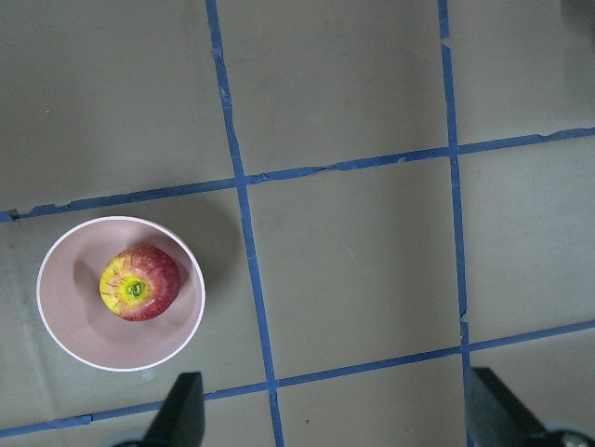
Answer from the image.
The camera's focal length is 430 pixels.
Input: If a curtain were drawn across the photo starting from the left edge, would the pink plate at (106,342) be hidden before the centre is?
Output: yes
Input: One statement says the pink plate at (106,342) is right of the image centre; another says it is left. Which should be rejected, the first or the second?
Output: the first
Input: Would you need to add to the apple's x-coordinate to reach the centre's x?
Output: yes
